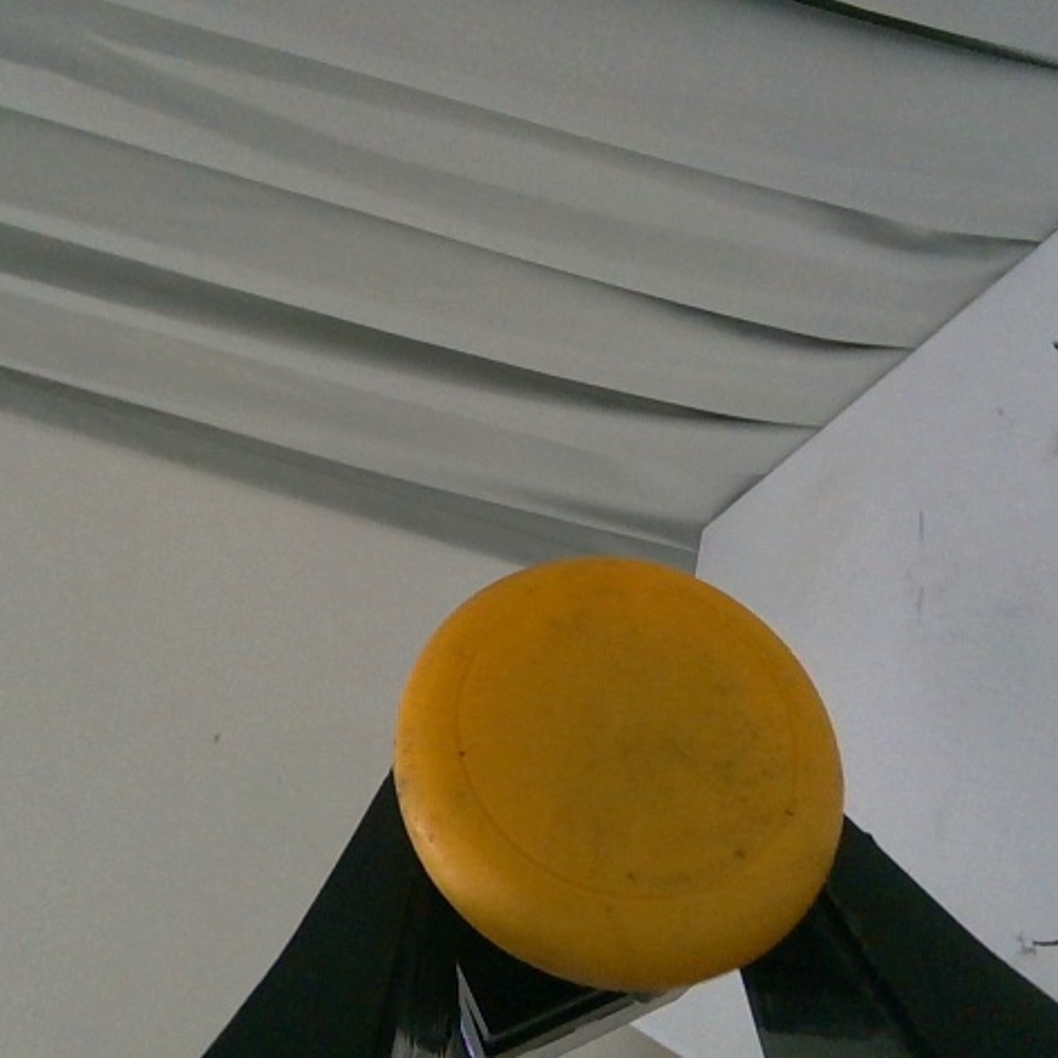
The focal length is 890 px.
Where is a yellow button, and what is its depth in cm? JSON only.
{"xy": [620, 772], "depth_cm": 7.0}
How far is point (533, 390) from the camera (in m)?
0.691
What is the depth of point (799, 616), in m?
0.652
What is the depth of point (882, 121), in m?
0.407
